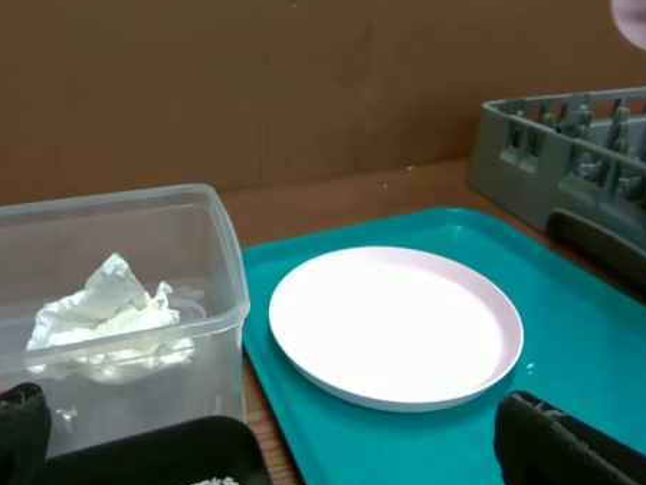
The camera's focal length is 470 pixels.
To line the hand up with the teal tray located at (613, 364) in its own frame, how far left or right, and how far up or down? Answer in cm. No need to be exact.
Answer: right: 24 centimetres, down: 15 centimetres
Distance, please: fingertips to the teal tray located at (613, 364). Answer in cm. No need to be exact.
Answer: 34 centimetres
